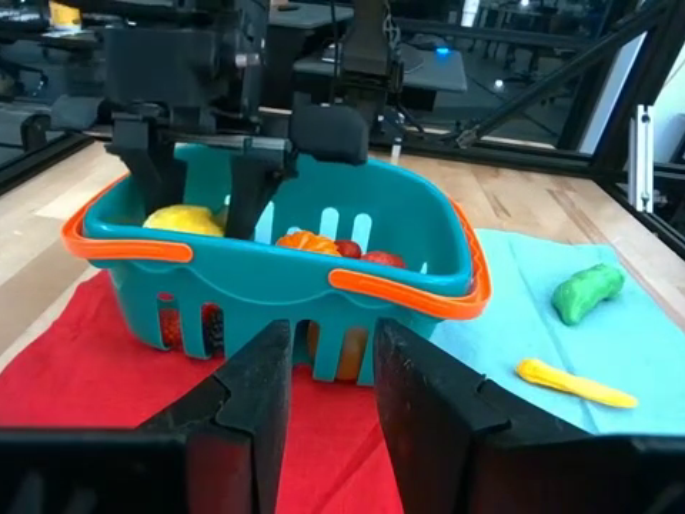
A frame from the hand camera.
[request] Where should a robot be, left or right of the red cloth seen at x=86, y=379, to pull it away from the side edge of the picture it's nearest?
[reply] right
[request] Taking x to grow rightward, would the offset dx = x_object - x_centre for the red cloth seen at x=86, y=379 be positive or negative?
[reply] negative
